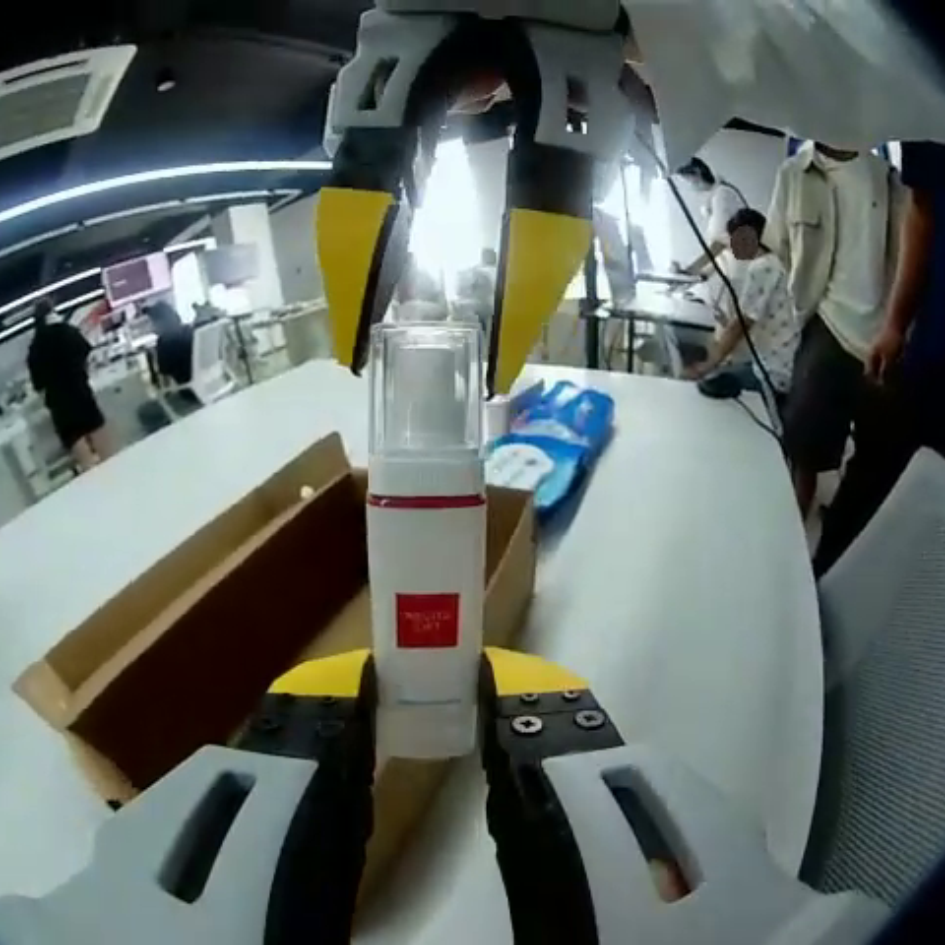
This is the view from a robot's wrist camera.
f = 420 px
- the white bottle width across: 0.03 meters
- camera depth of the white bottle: 0.10 meters
